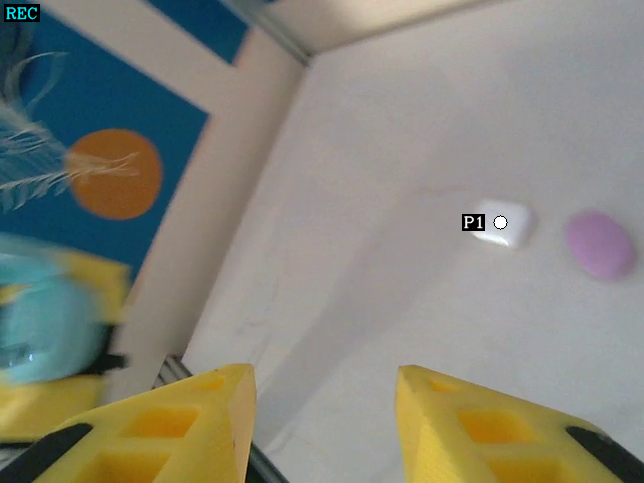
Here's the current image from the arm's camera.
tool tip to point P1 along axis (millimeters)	302
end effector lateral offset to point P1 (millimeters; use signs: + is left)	-181
